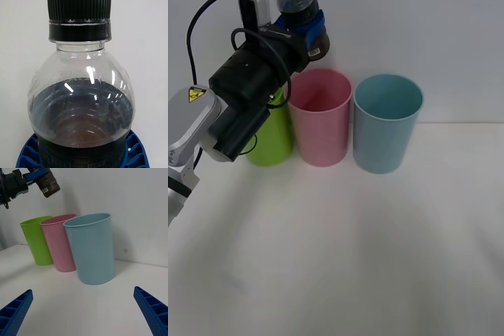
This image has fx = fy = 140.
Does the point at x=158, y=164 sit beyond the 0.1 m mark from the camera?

yes

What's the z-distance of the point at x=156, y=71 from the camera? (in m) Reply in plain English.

The distance from the camera to the point at x=156, y=71 is 0.279 m.

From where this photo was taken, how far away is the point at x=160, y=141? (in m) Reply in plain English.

The point at x=160, y=141 appears at a camera distance of 0.296 m.

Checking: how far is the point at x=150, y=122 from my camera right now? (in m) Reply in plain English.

The z-distance from the camera to the point at x=150, y=122 is 0.288 m.

